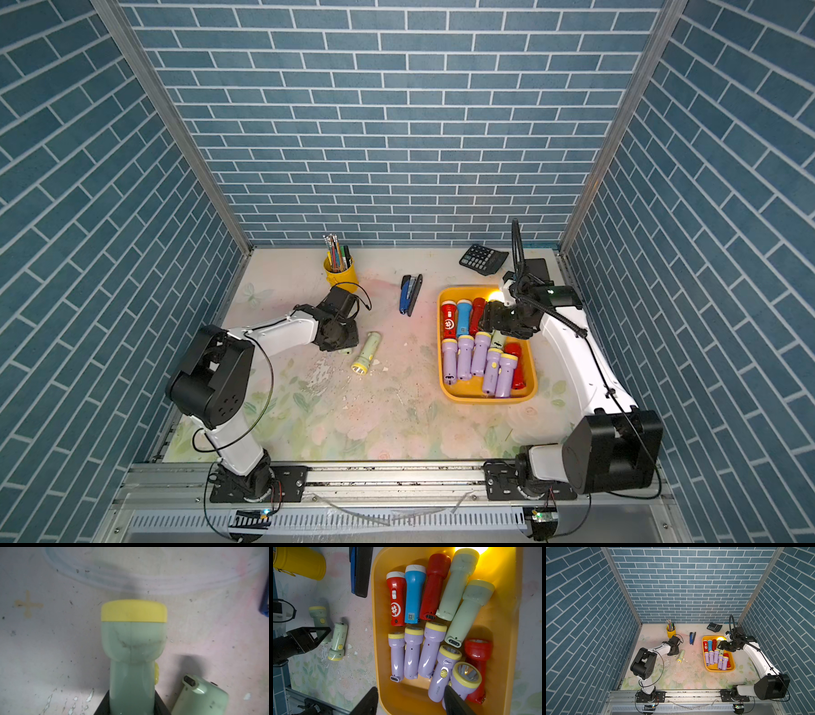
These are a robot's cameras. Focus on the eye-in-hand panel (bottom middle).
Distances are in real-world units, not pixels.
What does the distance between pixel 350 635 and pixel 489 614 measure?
41.2cm

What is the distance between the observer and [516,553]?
0.138m

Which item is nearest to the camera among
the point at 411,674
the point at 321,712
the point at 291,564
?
the point at 411,674

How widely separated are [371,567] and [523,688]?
1.530 ft

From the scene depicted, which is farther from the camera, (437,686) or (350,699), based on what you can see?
(350,699)

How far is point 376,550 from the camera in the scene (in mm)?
299

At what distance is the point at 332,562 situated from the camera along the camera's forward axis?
367 mm

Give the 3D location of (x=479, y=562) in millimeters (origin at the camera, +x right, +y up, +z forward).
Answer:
(147, 130, 204)

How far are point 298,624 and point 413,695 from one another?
60.9 cm

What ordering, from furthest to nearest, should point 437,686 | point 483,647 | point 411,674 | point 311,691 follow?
1. point 311,691
2. point 411,674
3. point 437,686
4. point 483,647

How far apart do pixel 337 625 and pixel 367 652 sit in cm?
12.9

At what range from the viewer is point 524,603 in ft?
0.618

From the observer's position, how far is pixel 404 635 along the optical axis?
0.238m

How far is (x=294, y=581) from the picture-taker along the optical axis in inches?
18.10

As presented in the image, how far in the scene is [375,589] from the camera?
0.228m

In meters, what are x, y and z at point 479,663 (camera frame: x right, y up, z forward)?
(0.138, -0.058, 0.190)

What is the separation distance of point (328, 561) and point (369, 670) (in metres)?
0.402

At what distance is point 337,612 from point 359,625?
0.109 metres

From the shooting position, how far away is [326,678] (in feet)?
1.432

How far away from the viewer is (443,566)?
0.656ft

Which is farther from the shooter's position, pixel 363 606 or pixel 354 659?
pixel 354 659

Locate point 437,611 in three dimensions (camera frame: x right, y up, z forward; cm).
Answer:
(6.4, 3.8, 21.3)

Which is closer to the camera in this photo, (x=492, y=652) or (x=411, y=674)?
(x=492, y=652)
